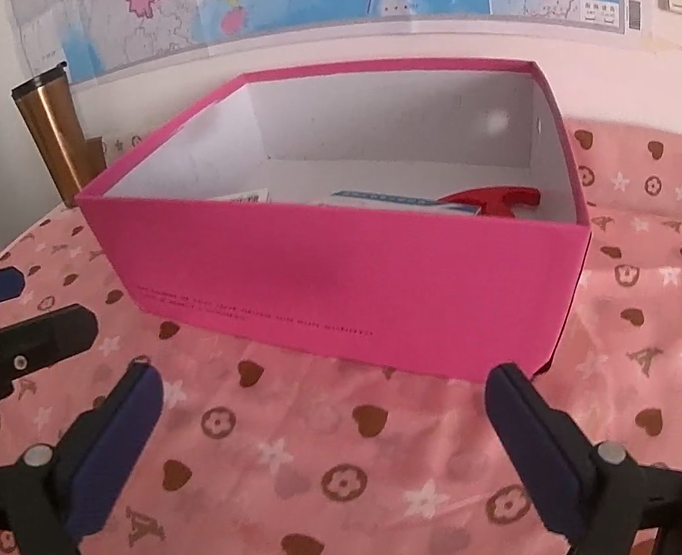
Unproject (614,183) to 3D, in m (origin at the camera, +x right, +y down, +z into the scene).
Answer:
(0.262, -0.085, 0.321)

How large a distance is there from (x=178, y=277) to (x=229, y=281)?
0.04m

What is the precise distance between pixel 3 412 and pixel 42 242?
0.890 feet

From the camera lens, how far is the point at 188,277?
236 millimetres

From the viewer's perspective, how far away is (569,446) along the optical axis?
0.07 metres

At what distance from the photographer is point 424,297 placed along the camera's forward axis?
0.18 metres

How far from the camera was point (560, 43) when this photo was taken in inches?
11.49

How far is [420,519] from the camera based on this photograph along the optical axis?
15.7 cm

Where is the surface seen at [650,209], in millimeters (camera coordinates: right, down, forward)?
(303, -60, 314)

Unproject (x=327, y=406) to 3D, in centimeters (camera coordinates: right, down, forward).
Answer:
(-0.7, 6.9, 21.3)

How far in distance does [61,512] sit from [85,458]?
13 mm

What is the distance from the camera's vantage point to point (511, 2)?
0.932 ft

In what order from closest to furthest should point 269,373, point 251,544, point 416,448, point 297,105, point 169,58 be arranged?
point 251,544 → point 416,448 → point 269,373 → point 297,105 → point 169,58

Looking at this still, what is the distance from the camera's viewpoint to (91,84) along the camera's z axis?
0.51 metres

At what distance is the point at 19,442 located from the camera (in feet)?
0.65

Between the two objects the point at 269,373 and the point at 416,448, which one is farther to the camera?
the point at 269,373

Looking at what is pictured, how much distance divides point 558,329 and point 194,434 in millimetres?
194

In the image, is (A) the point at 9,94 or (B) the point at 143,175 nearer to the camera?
(B) the point at 143,175

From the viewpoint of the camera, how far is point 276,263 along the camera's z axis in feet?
0.65

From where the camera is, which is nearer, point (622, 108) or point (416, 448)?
point (416, 448)

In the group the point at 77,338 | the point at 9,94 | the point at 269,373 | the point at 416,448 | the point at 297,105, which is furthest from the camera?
the point at 9,94

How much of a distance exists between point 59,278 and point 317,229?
0.32m

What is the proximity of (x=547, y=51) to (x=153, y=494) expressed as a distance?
1.469 feet
